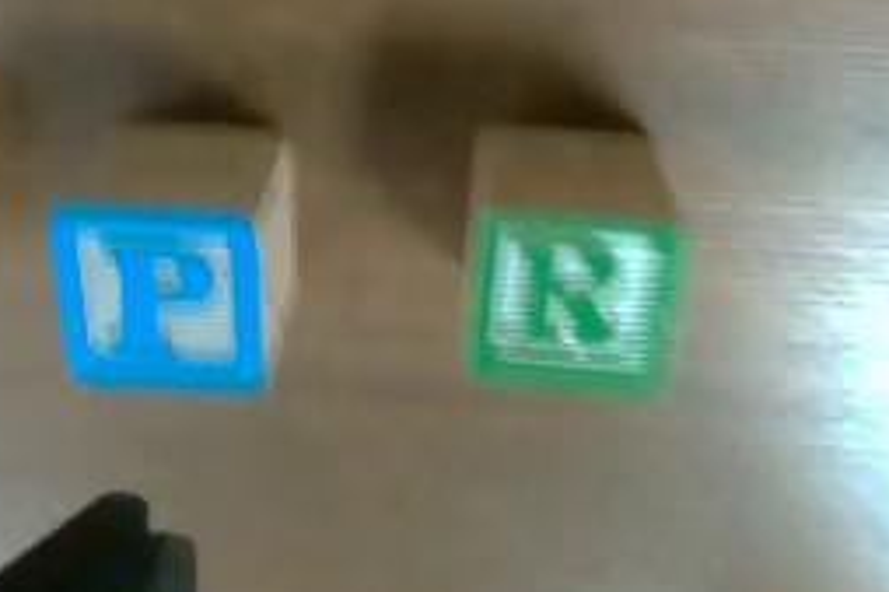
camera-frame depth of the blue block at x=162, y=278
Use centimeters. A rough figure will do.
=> Somewhere near 17 centimeters.
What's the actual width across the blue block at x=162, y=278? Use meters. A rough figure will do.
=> Around 0.03 meters, I'd say.
